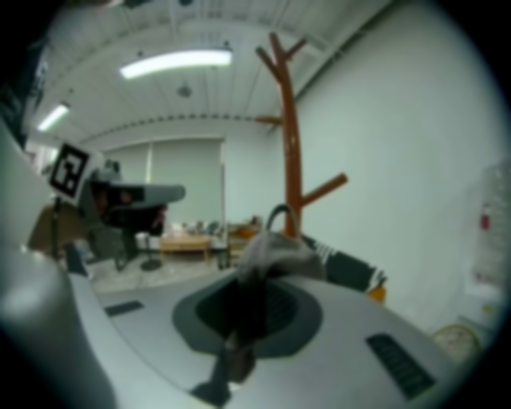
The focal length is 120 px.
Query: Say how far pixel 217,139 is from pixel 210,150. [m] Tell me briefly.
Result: Looks like 0.31 m.
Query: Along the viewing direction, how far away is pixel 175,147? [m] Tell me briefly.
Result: Estimated at 2.19 m.
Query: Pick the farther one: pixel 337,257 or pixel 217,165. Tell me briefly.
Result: Pixel 217,165 is deeper.
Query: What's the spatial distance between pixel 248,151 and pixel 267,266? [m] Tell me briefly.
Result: About 2.71 m.
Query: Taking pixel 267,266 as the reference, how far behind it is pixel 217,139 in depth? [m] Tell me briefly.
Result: By about 2.33 m.
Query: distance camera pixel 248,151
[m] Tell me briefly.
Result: Estimated at 2.49 m.
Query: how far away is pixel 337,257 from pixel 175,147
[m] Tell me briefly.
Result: That's roughly 3.27 m.
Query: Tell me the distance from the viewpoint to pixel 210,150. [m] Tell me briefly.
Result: About 2.39 m.
